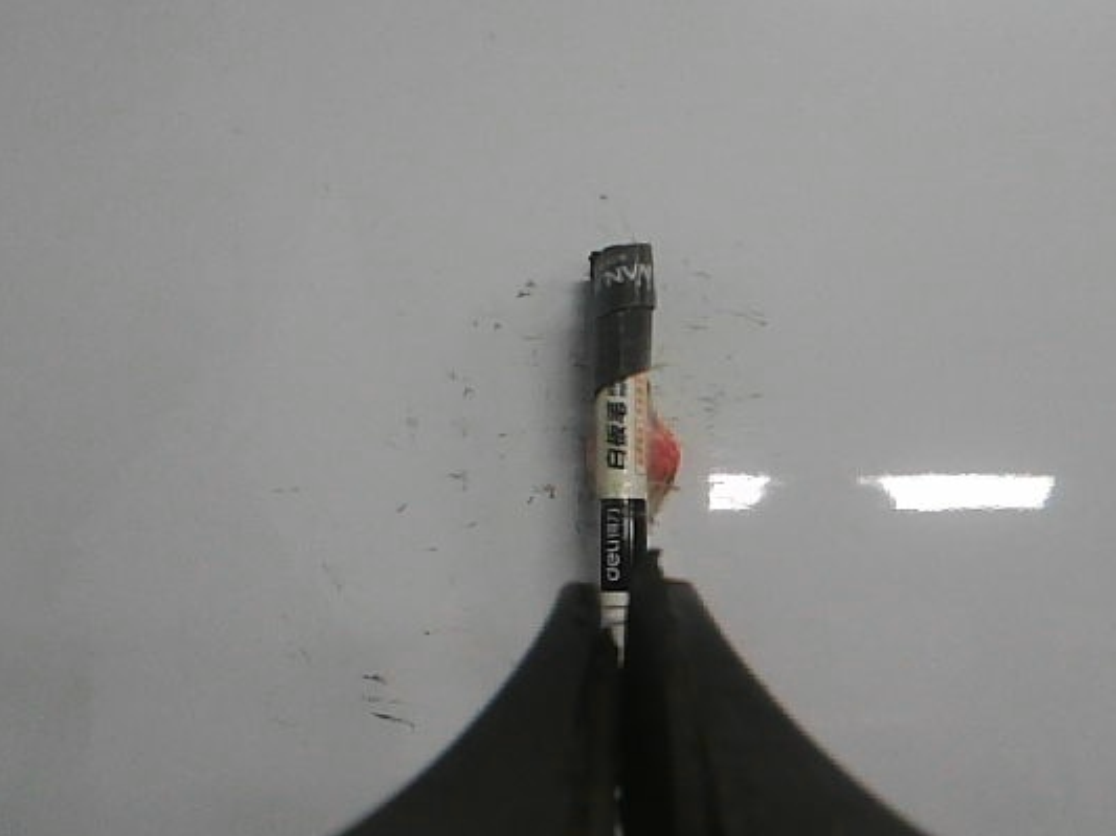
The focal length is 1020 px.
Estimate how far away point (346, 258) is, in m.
0.349
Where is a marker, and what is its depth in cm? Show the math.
Location: (622, 388)
Edges: (593, 444), (647, 443)
Size in the image = √((647 - 593)² + (444 - 443)²) = 54 px
Real size ≈ 1.3 cm
Distance from the camera = focal length · real size / size in the image = 1020 · 1.3 / 54 = 24.6 cm
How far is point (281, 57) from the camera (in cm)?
35.7
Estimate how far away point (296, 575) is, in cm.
33.8
